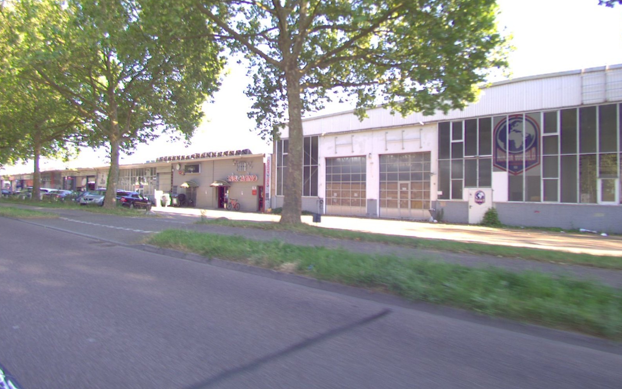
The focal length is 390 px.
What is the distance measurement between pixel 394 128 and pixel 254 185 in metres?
15.1

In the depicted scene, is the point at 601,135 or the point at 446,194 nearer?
the point at 601,135

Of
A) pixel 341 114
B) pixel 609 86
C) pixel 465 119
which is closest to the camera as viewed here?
pixel 609 86

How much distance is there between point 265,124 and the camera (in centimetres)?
1971

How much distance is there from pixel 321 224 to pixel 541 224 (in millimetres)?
12737

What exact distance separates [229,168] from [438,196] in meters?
21.6

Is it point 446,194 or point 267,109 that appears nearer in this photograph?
point 267,109

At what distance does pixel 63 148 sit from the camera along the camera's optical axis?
1862 inches

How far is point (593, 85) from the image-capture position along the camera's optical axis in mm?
19660

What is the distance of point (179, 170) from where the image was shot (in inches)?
1782

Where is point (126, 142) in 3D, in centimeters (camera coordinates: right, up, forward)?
(-1452, 397, 3040)

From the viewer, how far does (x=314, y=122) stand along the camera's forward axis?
104 ft

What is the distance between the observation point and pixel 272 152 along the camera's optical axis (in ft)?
115

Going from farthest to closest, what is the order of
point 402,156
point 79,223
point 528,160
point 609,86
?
point 402,156 > point 528,160 > point 609,86 > point 79,223

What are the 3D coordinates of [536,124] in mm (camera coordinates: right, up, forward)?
(12365, 3755, 21380)

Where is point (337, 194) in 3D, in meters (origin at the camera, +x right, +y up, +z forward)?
(2.07, 0.04, 30.80)

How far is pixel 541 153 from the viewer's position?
2129cm

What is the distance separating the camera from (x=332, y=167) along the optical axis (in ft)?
102

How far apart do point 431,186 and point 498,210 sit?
171 inches

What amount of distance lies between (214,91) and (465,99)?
49.3ft

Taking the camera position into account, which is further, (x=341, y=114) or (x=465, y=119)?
(x=341, y=114)

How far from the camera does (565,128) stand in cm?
2049

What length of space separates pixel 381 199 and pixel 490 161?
788 centimetres
